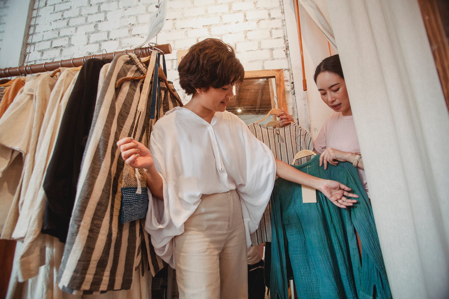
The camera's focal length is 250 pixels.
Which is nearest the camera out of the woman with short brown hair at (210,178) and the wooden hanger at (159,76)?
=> woman with short brown hair
